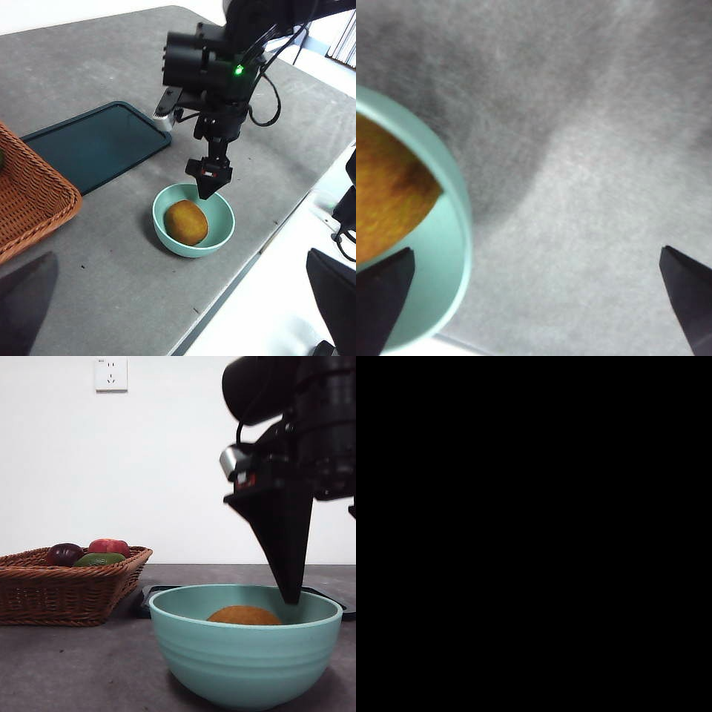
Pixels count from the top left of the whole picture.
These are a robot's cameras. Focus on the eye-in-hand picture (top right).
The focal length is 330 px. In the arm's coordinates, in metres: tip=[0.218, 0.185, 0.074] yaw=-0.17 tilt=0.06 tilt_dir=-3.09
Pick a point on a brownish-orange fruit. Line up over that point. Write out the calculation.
Brownish-orange fruit: at (357, 193)
Going straight down, the gripper lands at: (544, 195)
Gap right in the image ≈ -0.068 m
Gap up in the image ≈ 0.021 m
Image right, in the arm's axes = (cos(yaw), sin(yaw)) = (cos(-0.17), sin(-0.17)) = (0.986, -0.169)
Image up, in the arm's axes = (-sin(yaw), cos(yaw)) = (0.169, 0.986)
Move = gap right × image right + gap up × image up = -0.068 × (0.986, -0.169) + 0.021 × (0.169, 0.986) = (-0.063, 0.032) m
Goal = tip + move = (0.218, 0.185) + (-0.063, 0.032) = (0.155, 0.217) m
Distance to move = √((-0.063)² + 0.032²) = 0.071 m
Already lined up (within 0.02 m)? 0.071 ≥ 0.02, so no
